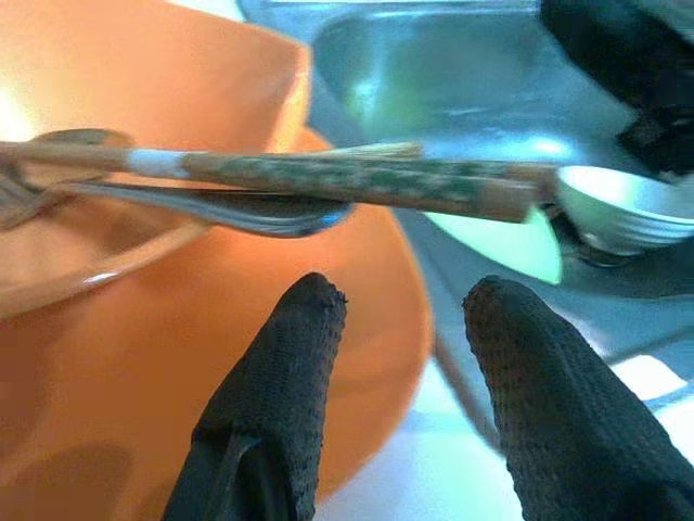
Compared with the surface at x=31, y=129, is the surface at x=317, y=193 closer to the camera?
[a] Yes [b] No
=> a
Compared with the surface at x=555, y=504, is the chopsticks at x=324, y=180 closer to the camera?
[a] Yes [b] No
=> b
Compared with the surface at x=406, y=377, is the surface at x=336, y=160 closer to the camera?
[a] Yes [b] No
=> a
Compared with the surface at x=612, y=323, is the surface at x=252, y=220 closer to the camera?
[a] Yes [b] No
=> a
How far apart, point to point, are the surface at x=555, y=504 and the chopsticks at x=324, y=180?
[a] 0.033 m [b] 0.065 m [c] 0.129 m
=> b
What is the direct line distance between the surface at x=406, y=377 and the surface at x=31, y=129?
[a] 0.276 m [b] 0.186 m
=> b
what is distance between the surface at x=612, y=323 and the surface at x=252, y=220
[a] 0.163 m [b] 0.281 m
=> a
